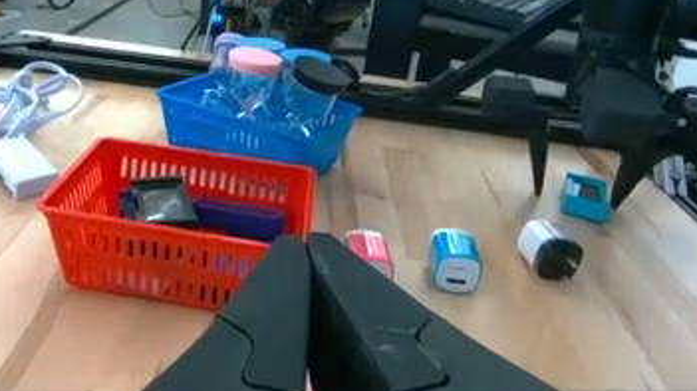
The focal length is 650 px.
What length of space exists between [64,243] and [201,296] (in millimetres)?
84

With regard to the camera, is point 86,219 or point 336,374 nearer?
point 336,374

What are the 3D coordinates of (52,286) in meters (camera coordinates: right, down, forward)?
(-0.176, 0.055, 0.365)

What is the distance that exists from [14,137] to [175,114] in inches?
5.24

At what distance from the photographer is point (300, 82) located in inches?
19.44

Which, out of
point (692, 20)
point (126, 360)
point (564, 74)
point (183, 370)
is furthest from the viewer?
point (564, 74)

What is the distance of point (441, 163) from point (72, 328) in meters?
0.405

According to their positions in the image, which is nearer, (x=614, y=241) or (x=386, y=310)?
(x=386, y=310)

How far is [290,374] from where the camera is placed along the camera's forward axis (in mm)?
63

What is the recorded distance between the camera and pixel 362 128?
2.327 feet

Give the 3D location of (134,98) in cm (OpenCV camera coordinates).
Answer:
(-23.5, -10.6, 67.4)

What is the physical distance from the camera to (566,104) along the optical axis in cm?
57.0

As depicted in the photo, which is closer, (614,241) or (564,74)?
(614,241)

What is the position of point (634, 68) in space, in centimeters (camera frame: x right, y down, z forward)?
(21.7, -9.9, 52.8)

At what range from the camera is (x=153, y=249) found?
0.349 m

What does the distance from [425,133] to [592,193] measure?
0.607ft

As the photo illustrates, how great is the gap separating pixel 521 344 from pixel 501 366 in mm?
358

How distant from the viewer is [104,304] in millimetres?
360

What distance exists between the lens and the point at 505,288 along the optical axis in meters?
0.463

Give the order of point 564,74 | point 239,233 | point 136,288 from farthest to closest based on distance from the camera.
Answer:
point 564,74 > point 239,233 > point 136,288

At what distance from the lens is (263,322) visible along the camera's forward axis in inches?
2.84

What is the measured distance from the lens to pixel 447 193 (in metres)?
0.587

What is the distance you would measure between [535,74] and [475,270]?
64.9 centimetres
